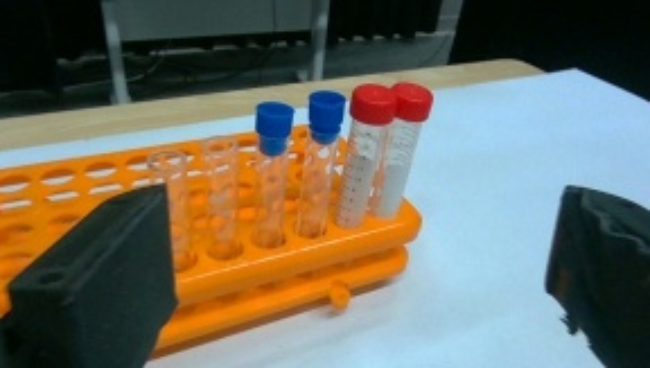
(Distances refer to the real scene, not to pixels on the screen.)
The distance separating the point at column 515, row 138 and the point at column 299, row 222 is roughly 30.3cm.
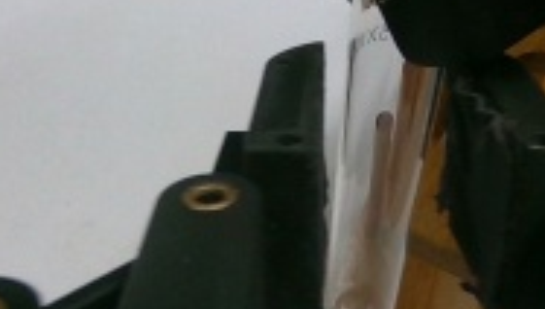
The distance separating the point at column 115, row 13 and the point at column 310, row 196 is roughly 30.8cm.
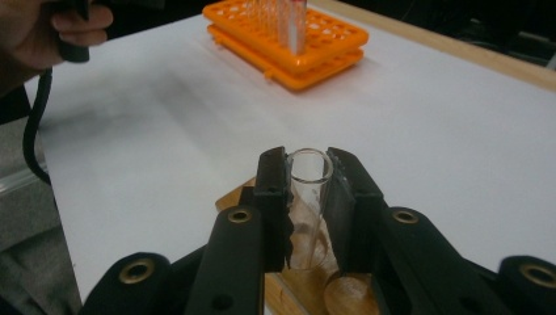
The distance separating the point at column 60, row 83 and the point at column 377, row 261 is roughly 48.7cm.
